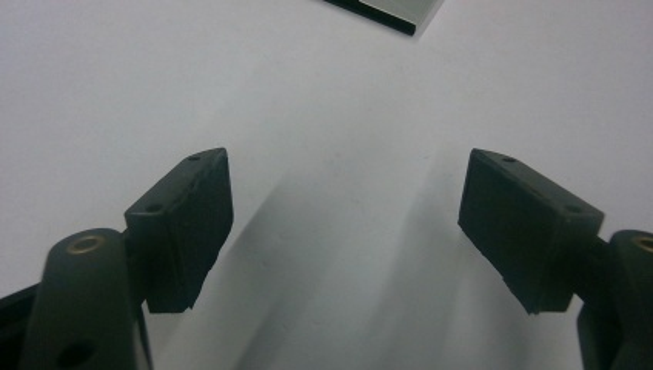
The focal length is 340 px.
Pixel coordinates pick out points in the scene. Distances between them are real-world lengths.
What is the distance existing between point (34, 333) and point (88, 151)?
9.3 cm

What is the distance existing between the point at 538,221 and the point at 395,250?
42 mm

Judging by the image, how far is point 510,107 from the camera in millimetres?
129

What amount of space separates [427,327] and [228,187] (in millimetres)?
71

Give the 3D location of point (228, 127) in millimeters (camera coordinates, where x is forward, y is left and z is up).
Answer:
(126, 37, 22)

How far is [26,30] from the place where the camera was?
148 millimetres

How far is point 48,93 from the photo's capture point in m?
0.13

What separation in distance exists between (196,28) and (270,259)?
0.11 meters

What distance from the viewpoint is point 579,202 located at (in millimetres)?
73

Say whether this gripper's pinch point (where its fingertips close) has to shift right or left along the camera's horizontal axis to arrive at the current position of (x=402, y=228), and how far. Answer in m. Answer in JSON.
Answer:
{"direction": "right", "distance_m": 0.020}

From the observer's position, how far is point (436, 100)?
13.1 centimetres

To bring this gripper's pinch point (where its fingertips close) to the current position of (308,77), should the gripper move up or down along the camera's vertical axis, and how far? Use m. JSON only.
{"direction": "up", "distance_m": 0.039}

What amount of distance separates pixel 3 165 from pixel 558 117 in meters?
0.20

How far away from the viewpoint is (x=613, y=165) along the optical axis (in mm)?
118

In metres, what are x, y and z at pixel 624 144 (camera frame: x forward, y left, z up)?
(0.122, -0.110, 0.015)

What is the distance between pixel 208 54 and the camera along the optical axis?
0.14m

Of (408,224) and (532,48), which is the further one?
(532,48)

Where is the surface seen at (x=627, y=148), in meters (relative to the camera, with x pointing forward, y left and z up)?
(0.121, -0.110, 0.013)

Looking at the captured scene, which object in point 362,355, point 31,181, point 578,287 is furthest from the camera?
point 31,181

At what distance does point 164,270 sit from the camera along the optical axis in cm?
7.1

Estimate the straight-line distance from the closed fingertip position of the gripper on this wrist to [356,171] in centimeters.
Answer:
1.2

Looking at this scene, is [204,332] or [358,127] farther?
[358,127]

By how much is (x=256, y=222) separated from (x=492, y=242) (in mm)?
71

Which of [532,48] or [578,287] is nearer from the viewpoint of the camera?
[578,287]

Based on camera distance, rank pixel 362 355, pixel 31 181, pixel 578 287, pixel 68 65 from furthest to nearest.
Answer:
pixel 68 65, pixel 31 181, pixel 362 355, pixel 578 287

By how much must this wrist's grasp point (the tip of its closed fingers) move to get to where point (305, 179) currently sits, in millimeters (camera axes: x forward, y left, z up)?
(9, 12, -3)

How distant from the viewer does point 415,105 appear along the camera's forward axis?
13.0 centimetres
